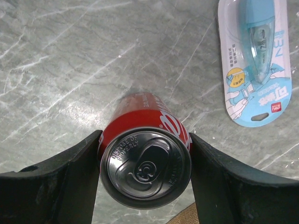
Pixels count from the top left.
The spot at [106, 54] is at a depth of 8in.
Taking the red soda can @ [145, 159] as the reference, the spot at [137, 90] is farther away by 4in.
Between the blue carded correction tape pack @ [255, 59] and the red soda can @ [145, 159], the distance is 7in.
